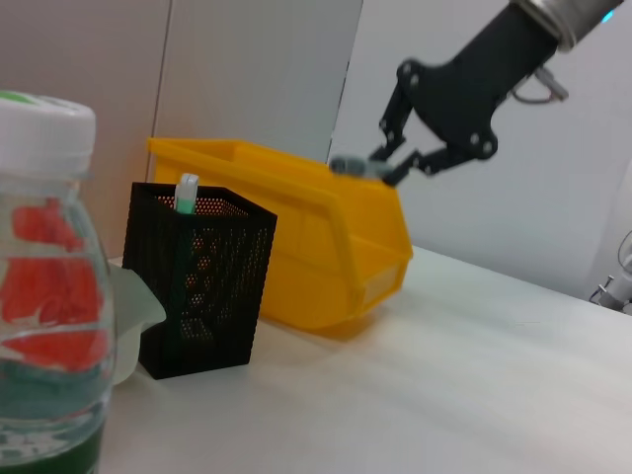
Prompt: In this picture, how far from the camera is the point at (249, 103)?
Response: Relative to the camera, the point at (249, 103) sits at a depth of 68.5 cm.

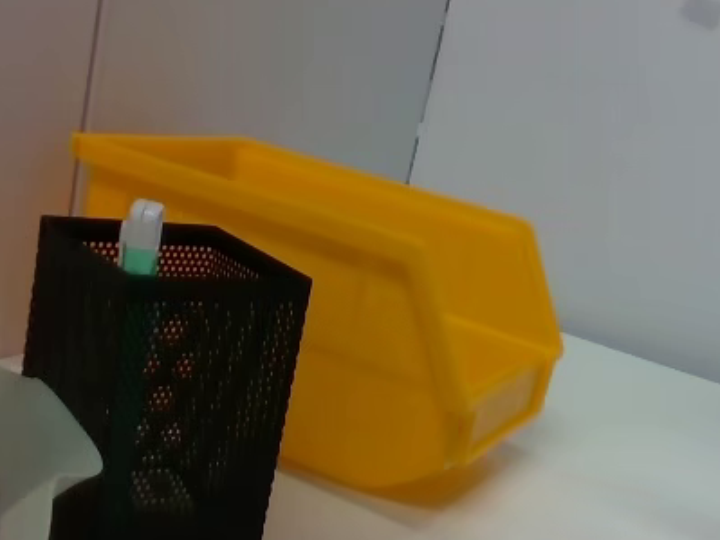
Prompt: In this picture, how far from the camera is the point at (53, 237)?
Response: Relative to the camera, the point at (53, 237) sits at a depth of 38.7 cm.

